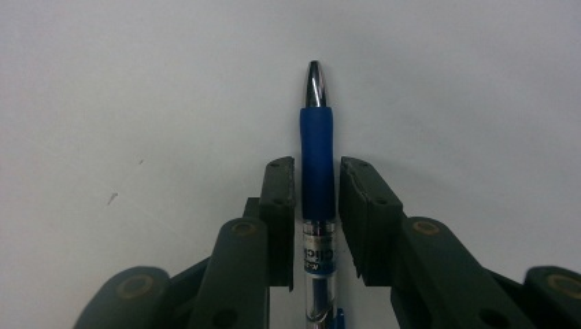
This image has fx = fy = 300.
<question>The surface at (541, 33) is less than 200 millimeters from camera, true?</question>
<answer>Yes</answer>
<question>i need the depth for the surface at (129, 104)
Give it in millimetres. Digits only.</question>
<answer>121</answer>
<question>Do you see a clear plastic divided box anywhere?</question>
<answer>No</answer>
